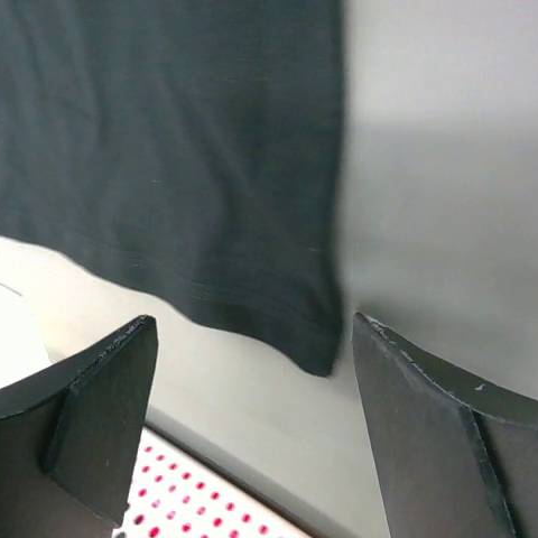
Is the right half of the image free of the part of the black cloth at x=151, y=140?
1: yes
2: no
1
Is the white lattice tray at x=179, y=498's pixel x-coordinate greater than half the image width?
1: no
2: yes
1
